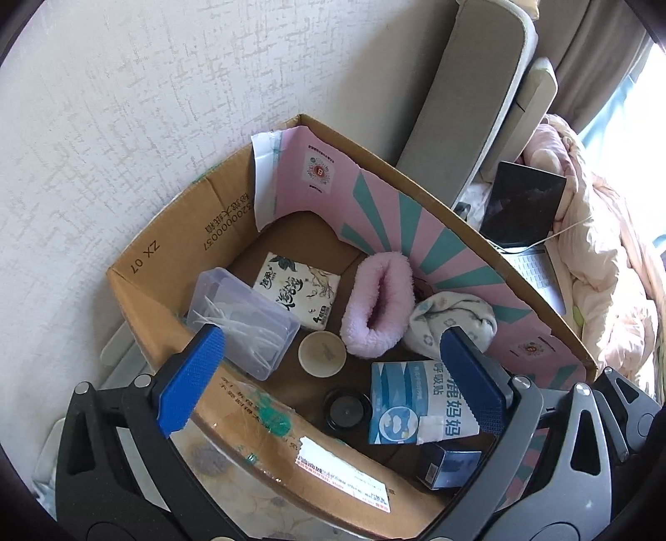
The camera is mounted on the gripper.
the spot at pixel (172, 400) distance from viewpoint:
6.4 centimeters
estimated depth of the spot at pixel (170, 460):
3.7 centimeters
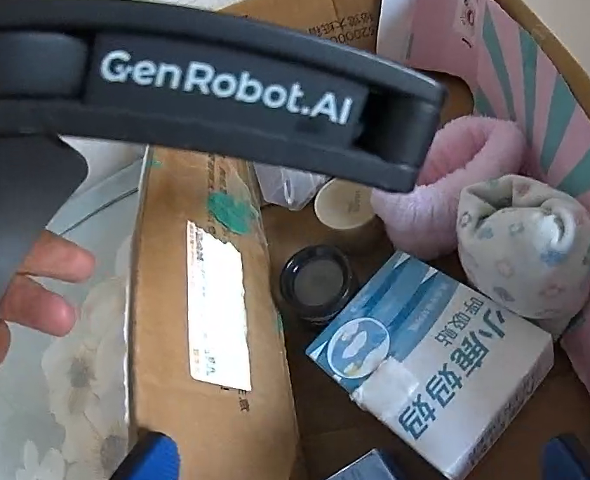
the spot at pixel (488, 215) distance from viewpoint:
15.3 centimeters
estimated depth of the spot at pixel (21, 377):
29.0 centimeters
